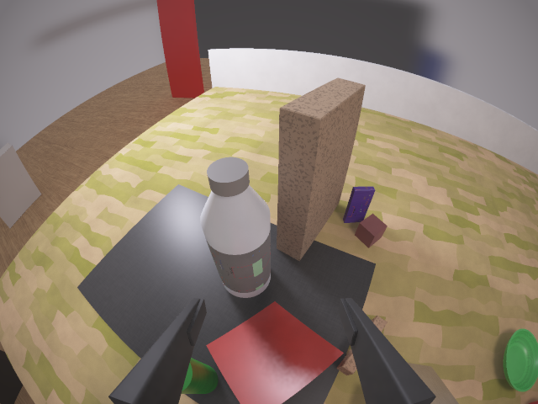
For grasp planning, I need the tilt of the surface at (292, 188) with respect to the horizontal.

About 90°.

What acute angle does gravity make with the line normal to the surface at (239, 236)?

About 62°.

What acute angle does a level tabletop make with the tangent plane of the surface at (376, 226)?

About 0°.

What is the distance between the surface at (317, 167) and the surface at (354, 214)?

About 15.9 cm.

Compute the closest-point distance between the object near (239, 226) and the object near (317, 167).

About 2.4 cm.

